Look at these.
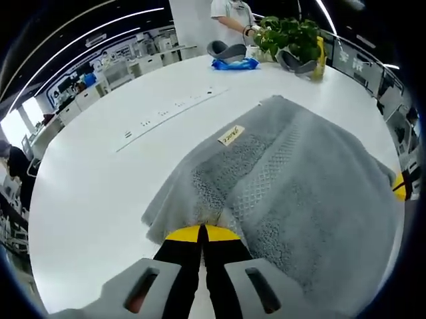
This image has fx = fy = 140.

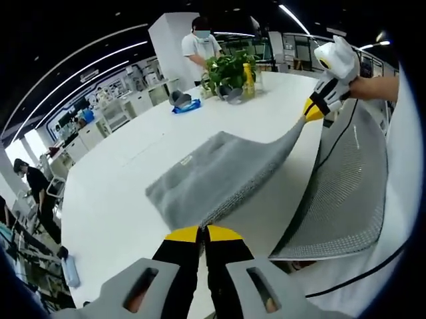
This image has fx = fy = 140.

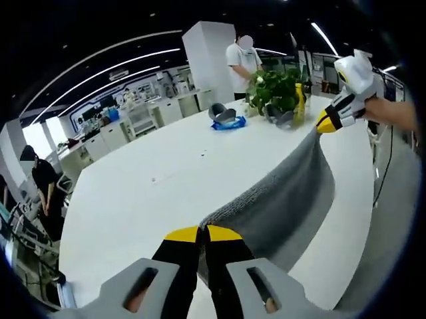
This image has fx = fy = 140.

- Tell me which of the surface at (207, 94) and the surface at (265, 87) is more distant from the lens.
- Comparing how far the surface at (207, 94) and the surface at (265, 87) are from the camera, the farther is the surface at (207, 94).
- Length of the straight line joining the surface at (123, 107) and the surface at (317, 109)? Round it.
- A straight line from the surface at (123, 107) to the surface at (317, 109) would be 332 cm long.
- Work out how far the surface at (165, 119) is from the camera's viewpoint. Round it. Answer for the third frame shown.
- The distance from the camera to the surface at (165, 119) is 254 cm.
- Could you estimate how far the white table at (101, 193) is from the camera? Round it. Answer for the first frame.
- The distance between the camera and the white table at (101, 193) comes out to 16 cm.
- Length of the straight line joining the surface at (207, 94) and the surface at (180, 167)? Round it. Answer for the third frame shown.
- As the crow flies, the surface at (207, 94) to the surface at (180, 167) is 336 cm.
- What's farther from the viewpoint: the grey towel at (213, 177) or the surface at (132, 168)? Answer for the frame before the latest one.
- Seen from the camera, of the grey towel at (213, 177) and the surface at (132, 168) the further one is the surface at (132, 168).
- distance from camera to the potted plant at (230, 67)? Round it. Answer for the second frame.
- The distance between the lens and the potted plant at (230, 67) is 65 cm.
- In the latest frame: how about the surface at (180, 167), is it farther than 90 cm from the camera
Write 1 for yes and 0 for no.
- 0
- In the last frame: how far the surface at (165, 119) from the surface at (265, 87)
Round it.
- A string stretched from the surface at (165, 119) to the surface at (265, 87) would measure 226 cm.
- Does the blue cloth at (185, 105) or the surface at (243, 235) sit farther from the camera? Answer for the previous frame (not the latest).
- Of the two, the blue cloth at (185, 105) and the surface at (243, 235), the farther is the blue cloth at (185, 105).
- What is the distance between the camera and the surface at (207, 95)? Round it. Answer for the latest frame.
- The surface at (207, 95) appears at a camera distance of 337 cm.
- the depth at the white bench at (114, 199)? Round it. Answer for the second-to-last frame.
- Along the camera's viewing axis, the white bench at (114, 199) is 38 cm out.
